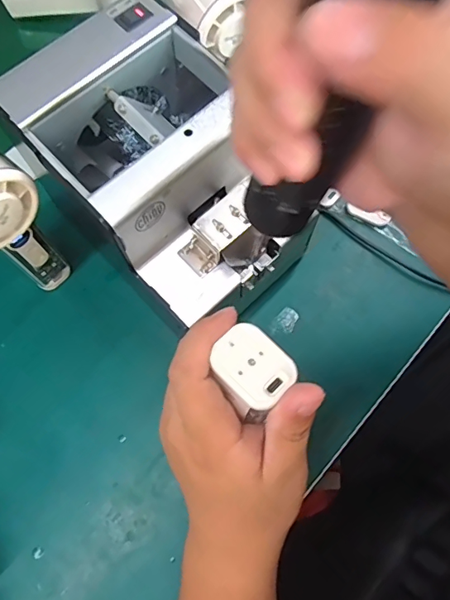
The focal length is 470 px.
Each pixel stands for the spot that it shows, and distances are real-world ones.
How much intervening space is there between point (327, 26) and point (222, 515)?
217 millimetres

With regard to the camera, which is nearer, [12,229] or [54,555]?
[12,229]

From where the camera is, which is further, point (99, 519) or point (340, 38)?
point (99, 519)

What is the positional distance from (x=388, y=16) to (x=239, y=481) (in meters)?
0.198

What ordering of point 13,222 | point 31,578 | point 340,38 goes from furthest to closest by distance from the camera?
point 31,578
point 13,222
point 340,38

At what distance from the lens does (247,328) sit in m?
0.228

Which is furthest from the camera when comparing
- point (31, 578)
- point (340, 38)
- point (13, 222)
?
point (31, 578)

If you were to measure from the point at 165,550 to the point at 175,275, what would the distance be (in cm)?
19.4

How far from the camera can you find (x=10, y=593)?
0.320 m

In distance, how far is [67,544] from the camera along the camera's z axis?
33.3cm

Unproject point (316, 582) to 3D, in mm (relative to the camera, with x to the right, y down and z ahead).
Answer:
(74, 228, 384)

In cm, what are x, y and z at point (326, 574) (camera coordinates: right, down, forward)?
(8.3, 22.6, 39.0)

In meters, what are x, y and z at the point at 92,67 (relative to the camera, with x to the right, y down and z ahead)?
(-0.082, -0.144, 0.287)

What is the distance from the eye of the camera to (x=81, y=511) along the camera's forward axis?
1.113 feet

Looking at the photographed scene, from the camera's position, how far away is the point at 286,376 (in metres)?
0.220

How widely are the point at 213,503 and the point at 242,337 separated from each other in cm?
8.7

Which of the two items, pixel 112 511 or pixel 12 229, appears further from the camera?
pixel 112 511

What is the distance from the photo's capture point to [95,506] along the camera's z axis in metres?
0.341

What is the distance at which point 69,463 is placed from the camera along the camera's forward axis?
35.1cm

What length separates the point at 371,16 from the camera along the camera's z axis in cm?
10.6

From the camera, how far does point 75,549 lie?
332 mm

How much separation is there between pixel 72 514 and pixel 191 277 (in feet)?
0.626

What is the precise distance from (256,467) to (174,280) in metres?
0.134
